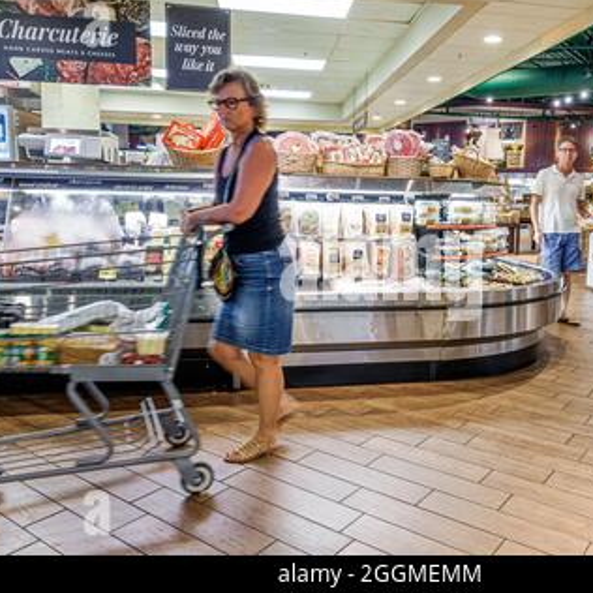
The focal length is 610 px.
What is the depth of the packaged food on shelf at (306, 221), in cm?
423.0
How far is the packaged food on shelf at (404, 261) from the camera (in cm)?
441.8
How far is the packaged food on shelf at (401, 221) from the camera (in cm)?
446.1
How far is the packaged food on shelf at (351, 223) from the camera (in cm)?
432.8
